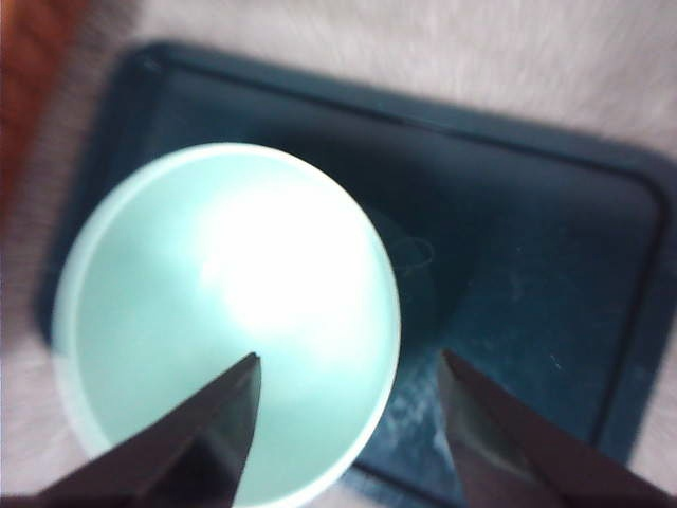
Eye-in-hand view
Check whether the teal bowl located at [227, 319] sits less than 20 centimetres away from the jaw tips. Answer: Yes
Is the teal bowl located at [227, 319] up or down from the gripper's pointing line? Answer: Down
